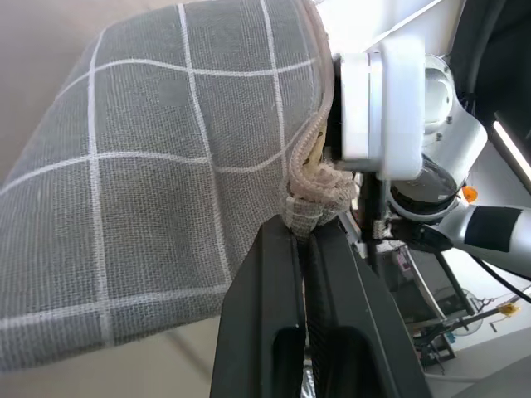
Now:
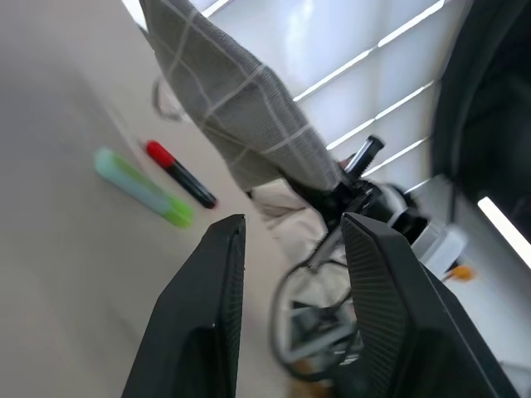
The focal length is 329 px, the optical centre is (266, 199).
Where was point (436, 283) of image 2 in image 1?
on the gripper
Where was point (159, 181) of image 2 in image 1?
hidden
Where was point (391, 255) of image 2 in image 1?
on the gripper
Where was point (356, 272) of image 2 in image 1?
on the gripper
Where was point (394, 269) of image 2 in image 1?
on the gripper
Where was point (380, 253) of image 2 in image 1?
on the gripper
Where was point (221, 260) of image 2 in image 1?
on the gripper
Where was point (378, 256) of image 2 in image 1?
on the gripper
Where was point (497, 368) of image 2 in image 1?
on the gripper
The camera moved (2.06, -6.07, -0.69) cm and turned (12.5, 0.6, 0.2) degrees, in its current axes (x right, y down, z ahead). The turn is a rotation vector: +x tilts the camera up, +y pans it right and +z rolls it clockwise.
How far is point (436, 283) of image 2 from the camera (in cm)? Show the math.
In image 1: it moves with the camera, so can't triangulate
Estimated depth ≈ 6.6 cm
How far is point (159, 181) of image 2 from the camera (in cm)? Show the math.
In image 1: hidden, so can't triangulate
Estimated depth ≈ 34.9 cm
